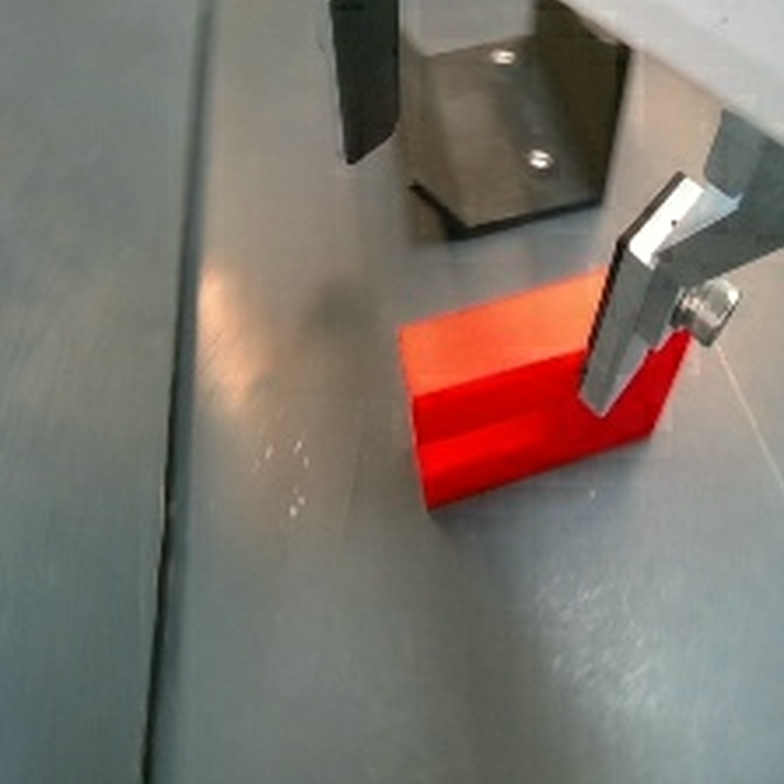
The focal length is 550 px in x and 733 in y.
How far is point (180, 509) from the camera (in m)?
0.231
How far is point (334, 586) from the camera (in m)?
0.214
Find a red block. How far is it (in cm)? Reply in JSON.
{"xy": [491, 390], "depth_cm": 18.1}
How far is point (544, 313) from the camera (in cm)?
18.7
